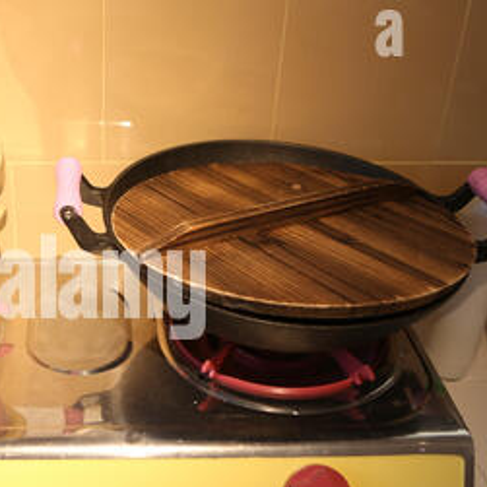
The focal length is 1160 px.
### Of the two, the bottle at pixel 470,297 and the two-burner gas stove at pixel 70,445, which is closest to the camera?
two-burner gas stove

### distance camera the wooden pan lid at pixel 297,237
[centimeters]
107.4

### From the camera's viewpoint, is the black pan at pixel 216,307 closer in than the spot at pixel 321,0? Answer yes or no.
yes

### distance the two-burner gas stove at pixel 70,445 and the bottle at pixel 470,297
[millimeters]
463

